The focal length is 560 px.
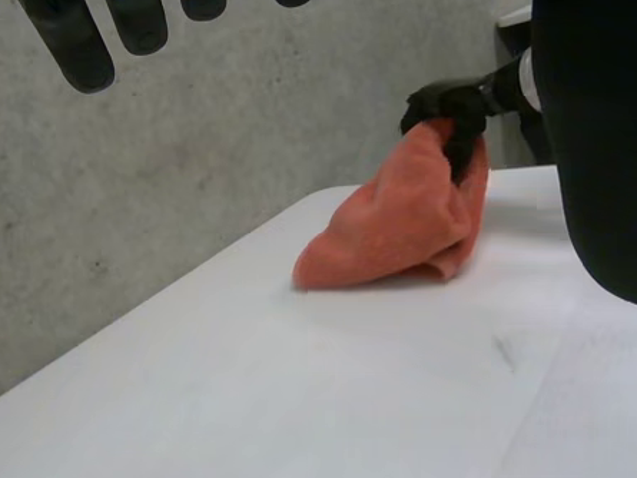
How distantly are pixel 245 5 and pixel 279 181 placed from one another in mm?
296

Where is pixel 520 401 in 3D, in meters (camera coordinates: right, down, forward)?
(0.131, 0.105, 0.369)

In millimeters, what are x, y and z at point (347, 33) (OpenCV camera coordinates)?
(57, -411, 1107)

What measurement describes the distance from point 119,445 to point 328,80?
79.0cm

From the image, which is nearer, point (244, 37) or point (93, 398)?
point (93, 398)

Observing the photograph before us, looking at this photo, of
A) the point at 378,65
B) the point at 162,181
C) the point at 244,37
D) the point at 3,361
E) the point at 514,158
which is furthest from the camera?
the point at 514,158

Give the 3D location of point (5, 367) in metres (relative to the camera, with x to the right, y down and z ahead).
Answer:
(-0.354, 0.145, 0.632)

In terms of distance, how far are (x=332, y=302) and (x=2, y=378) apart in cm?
38.5

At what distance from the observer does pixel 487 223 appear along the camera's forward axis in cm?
64.4

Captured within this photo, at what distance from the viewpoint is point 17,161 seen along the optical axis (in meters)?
0.638

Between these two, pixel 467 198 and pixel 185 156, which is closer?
pixel 467 198

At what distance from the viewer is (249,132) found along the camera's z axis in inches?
35.98

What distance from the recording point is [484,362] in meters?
0.417

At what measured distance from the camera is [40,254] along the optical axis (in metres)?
0.661

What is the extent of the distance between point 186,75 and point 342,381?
554 mm

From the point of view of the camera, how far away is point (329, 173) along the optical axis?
3.511 ft

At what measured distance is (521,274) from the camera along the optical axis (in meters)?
0.518

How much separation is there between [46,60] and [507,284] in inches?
22.84

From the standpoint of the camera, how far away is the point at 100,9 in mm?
709

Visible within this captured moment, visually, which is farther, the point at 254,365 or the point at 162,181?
the point at 162,181

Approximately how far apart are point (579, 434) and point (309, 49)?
2.793 feet

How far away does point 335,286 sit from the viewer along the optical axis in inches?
24.02

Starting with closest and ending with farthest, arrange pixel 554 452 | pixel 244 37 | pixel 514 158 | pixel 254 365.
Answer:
pixel 554 452 → pixel 254 365 → pixel 244 37 → pixel 514 158
